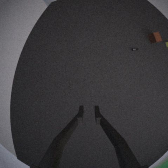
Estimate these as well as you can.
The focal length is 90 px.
Input: What is the distance between the camera and point (153, 54)? No need to be exact.
Output: 19 cm
Input: The bolt located at (134, 49) to the cube located at (154, 37), how far? No need to be exact.
Output: 8 cm
Input: Find the depth of the bolt located at (134, 49). No need to be exact.
Output: 18 cm
Input: Let me know the depth of point (144, 104). No need to be exact.
Output: 22 cm
